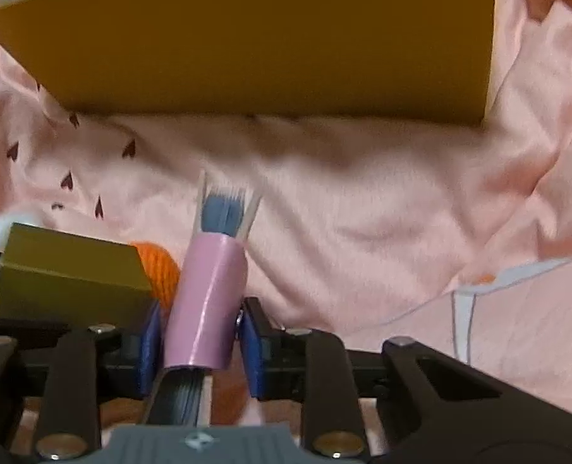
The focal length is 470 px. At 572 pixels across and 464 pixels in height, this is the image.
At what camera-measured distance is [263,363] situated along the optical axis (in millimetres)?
103

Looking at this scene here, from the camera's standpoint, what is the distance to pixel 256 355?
0.109 meters

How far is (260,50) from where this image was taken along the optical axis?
0.221 m

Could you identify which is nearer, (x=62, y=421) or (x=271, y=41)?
(x=62, y=421)

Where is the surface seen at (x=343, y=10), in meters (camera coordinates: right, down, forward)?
(0.027, -0.093, 0.185)

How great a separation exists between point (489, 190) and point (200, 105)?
17.5cm

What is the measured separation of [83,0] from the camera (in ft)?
0.671

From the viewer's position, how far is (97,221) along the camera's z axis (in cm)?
28.4

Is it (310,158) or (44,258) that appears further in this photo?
(310,158)

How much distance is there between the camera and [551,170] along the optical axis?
19.5 cm

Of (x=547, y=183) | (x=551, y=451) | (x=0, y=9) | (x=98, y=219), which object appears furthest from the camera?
(x=98, y=219)

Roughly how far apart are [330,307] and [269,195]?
0.221 ft

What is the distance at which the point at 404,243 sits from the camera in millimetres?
222

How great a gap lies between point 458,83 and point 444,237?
74 mm

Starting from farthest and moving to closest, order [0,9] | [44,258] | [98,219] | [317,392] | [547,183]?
[98,219], [0,9], [547,183], [44,258], [317,392]

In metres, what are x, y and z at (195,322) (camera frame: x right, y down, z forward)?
(-0.024, 0.025, 0.124)

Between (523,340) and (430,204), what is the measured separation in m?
0.101

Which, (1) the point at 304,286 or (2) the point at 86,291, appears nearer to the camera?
(2) the point at 86,291

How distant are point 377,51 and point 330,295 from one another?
4.58 inches

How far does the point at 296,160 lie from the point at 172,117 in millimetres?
95

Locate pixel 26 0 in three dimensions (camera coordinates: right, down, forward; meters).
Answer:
(-0.138, -0.127, 0.208)

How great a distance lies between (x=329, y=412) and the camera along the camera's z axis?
6.9cm

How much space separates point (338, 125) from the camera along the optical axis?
253mm
